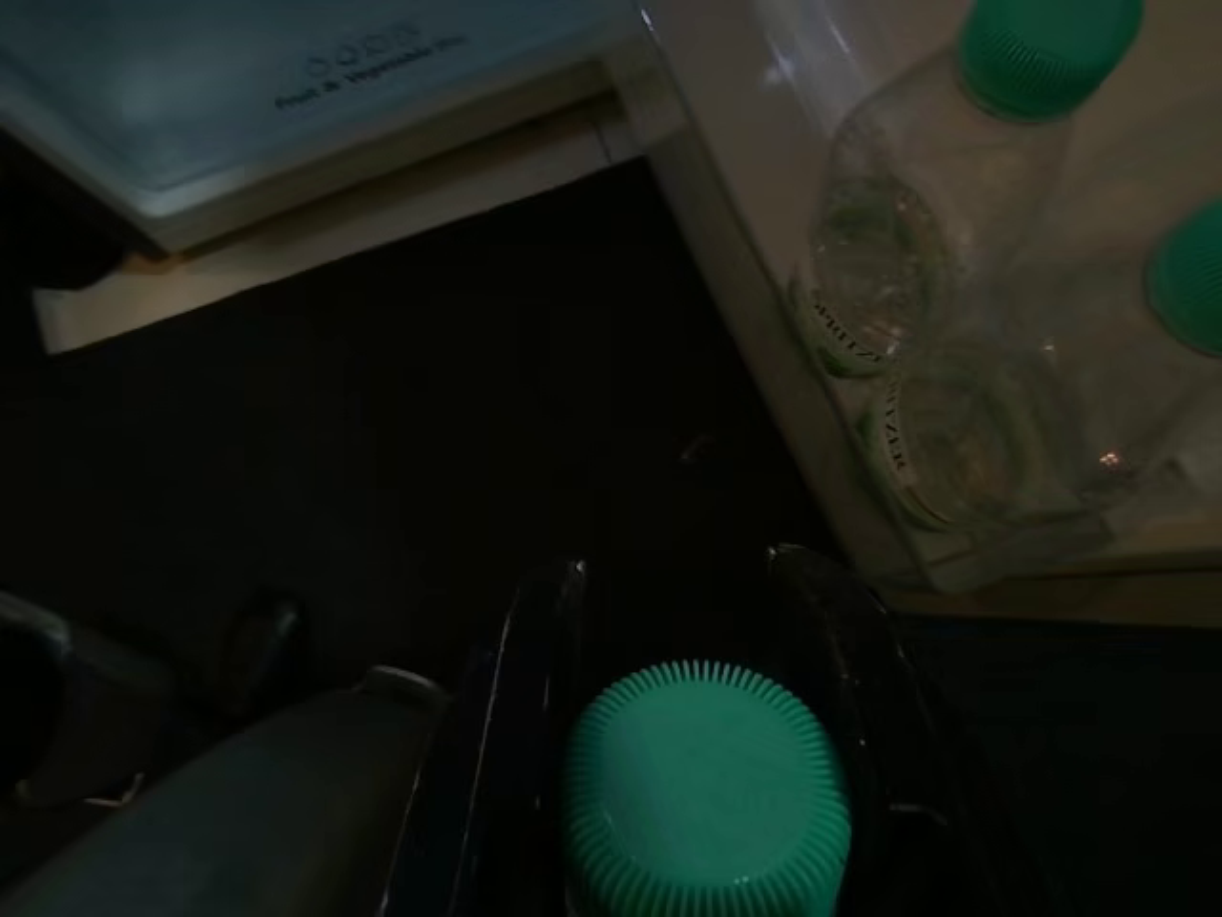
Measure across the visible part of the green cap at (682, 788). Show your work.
True size ~ 2.6 cm
Edge pixels: (562, 788), (846, 788)
Apparent size = 846 - 562 = 284 px
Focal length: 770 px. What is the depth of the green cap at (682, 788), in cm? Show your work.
Depth = focal length * true size / apparent size = 770 * 2.6 / 284 = 7.0 cm
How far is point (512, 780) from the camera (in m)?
0.07
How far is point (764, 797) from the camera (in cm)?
6.7
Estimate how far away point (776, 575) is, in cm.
10.1
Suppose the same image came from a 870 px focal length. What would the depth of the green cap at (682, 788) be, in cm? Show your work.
Depth = focal length * true size / apparent size = 870 * 2.6 / 284 = 8.0 cm
